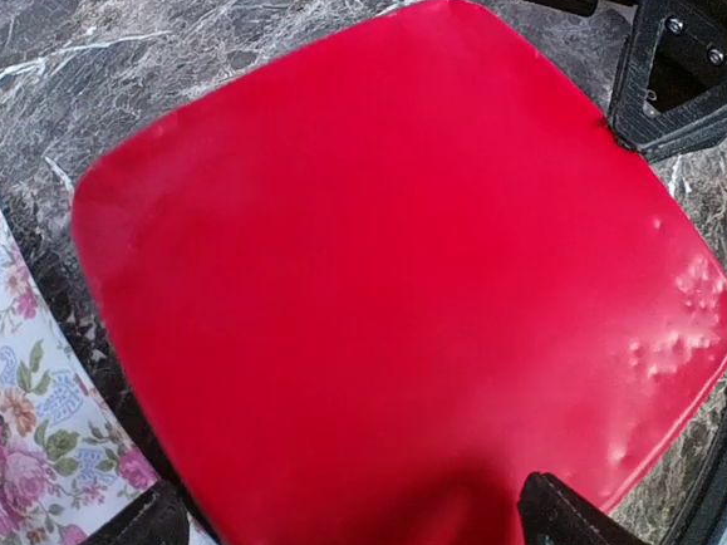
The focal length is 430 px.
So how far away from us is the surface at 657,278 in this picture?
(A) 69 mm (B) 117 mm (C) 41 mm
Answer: B
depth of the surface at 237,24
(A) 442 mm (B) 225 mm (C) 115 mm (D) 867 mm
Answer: B
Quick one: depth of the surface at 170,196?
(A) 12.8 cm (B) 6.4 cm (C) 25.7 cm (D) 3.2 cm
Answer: A
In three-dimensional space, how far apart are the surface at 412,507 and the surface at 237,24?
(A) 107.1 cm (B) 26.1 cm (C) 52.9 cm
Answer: B
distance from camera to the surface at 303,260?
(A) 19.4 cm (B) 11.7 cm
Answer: B
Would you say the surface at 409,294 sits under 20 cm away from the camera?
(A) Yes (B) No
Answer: A
